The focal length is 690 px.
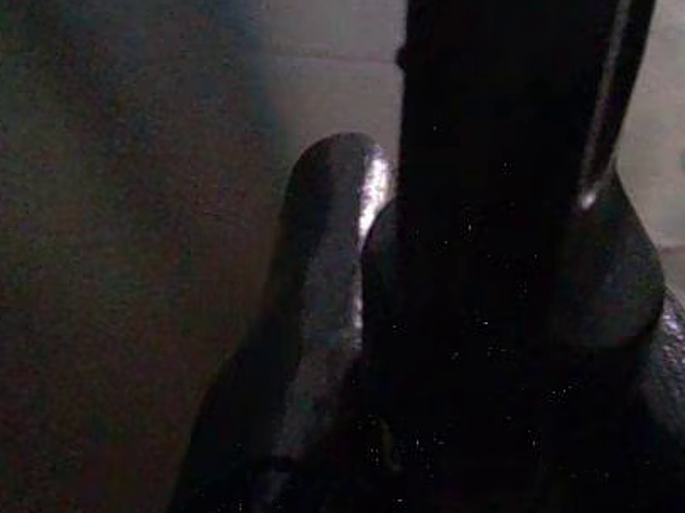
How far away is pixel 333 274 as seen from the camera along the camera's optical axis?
7.3 centimetres

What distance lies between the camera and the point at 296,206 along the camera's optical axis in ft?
0.28

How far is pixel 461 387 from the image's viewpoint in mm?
61

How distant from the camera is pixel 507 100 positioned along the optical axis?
61 millimetres

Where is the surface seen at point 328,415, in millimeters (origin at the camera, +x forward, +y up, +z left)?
(60, -13, 1)

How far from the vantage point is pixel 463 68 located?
0.06 metres

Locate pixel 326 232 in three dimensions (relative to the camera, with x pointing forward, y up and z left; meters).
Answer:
(0.078, 0.003, 0.002)

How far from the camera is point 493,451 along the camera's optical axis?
6.4 centimetres

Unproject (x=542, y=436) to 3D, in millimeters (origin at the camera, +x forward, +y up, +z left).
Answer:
(62, -16, -18)

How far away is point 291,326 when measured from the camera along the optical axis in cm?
6.7

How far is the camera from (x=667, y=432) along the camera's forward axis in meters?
0.06

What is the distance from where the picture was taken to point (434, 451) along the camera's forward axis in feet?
0.21
